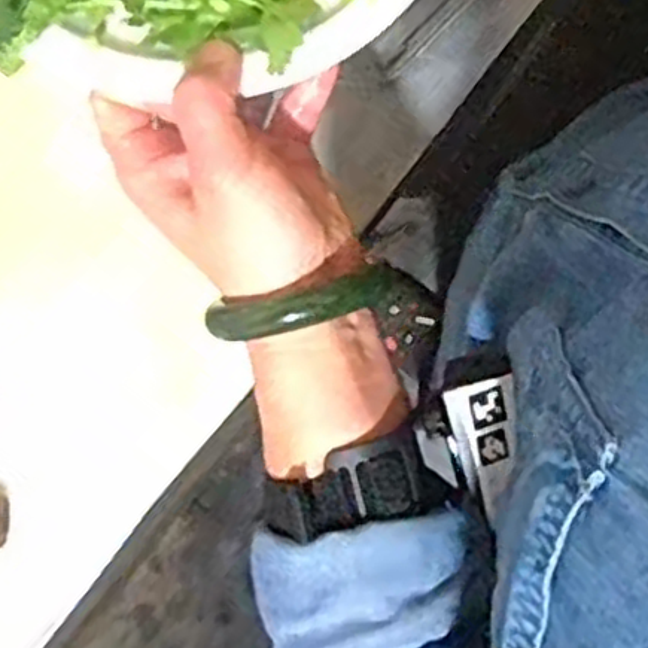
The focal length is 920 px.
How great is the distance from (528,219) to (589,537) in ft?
0.572

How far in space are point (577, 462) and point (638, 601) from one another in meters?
0.033

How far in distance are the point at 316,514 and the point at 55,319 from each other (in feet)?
1.758

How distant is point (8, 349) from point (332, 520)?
0.532 m

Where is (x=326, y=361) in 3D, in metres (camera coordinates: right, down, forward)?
(0.003, 0.013, 0.365)

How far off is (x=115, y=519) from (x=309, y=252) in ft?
1.716

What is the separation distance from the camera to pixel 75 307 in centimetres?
84.3

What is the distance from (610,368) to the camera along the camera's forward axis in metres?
0.223

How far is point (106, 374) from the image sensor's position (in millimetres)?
843

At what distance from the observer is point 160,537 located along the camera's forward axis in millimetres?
1497

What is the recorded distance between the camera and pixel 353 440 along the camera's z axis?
1.178 ft

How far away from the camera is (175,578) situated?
1.511m

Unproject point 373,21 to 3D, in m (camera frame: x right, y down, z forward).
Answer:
(0.019, -0.119, 0.350)

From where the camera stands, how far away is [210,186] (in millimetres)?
340

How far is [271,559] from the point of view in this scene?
0.367m

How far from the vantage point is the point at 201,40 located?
0.362 metres

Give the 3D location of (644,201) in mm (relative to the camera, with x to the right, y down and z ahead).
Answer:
(104, -39, 285)
